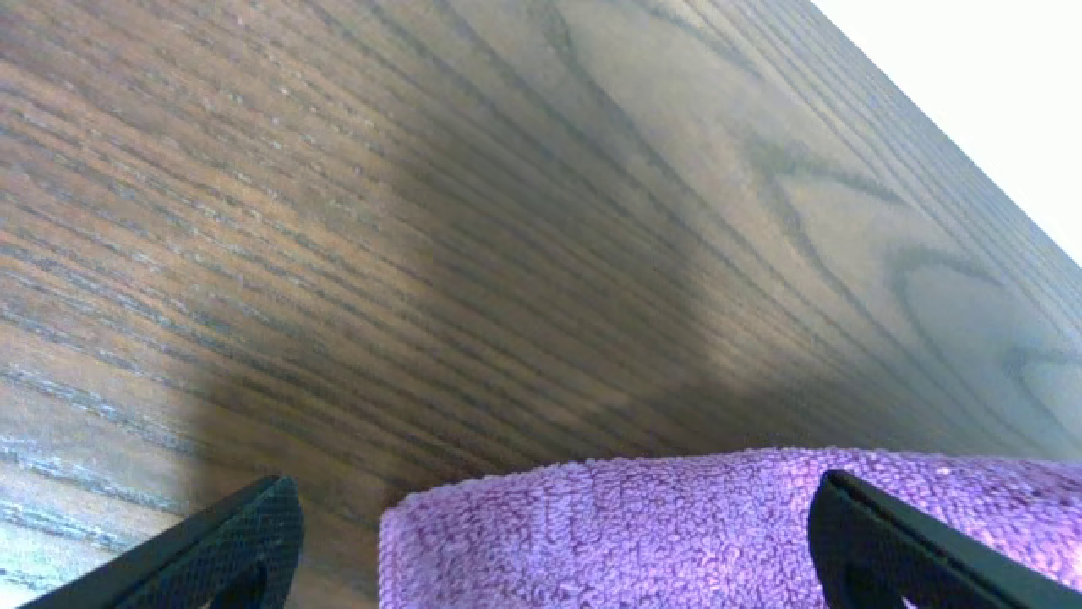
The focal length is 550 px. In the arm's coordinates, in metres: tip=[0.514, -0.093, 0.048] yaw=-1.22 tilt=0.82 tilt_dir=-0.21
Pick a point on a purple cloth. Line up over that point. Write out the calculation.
Purple cloth: pixel (648, 532)
Spot straight below the gripper: (437, 474)
Offset right in the image: about 0.050 m
Offset up in the image: about -0.014 m
Image right, in the arm's axes = (cos(yaw), sin(yaw)) = (cos(-1.22), sin(-1.22)) = (0.344, -0.939)
Image up, in the arm's axes = (-sin(yaw), cos(yaw)) = (0.939, 0.344)
Move = offset right * image right + offset up * image up = 0.050 * (0.344, -0.939) + (-0.014) * (0.939, 0.344) = (0.004, -0.052) m
Target = tip + move = (0.514, -0.093) + (0.004, -0.052) = (0.518, -0.145) m
Distance to move = sqrt(0.004^2 + (-0.052)^2) = 0.052 m
Lined up already (within 0.02 m)? 0.052 >= 0.02, so no
